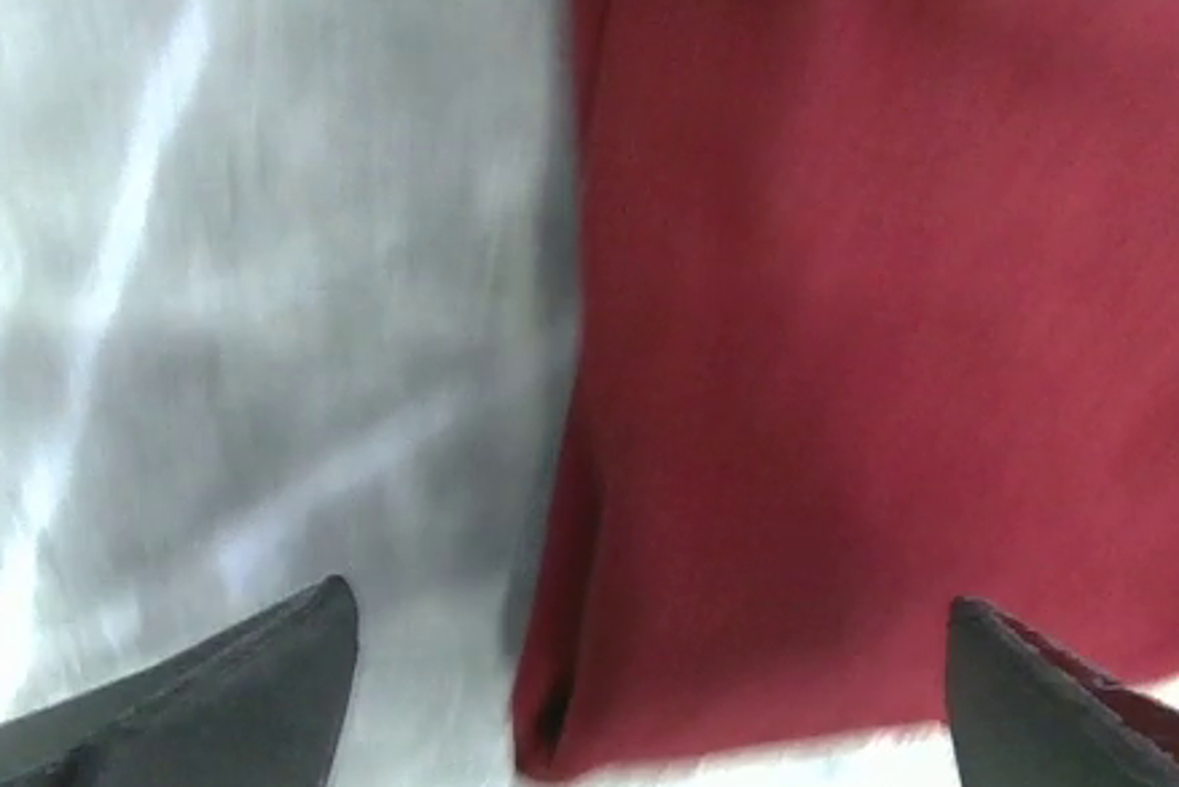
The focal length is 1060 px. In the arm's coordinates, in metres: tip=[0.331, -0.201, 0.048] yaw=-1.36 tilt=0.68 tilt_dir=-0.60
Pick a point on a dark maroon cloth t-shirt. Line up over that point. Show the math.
Dark maroon cloth t-shirt: at (1064, 202)
Going straight down, the gripper lands at: (561, 531)
Offset right in the picture ≈ 0.100 m
Offset up in the picture ≈ 0.046 m
Picture right, in the arm's axes = (cos(yaw), sin(yaw)) = (cos(-1.36), sin(-1.36)) = (0.209, -0.978)
Picture up, in the arm's axes = (-sin(yaw), cos(yaw)) = (0.978, 0.209)
Move = offset right × picture right + offset up × picture up = 0.100 × (0.209, -0.978) + 0.046 × (0.978, 0.209) = (0.066, -0.088) m
Target = tip + move = (0.331, -0.201) + (0.066, -0.088) = (0.397, -0.289) m
Distance to move = √(0.066² + (-0.088)²) = 0.110 m
Lined up to begin with (within 0.02 m)? 0.110 ≥ 0.02, so no
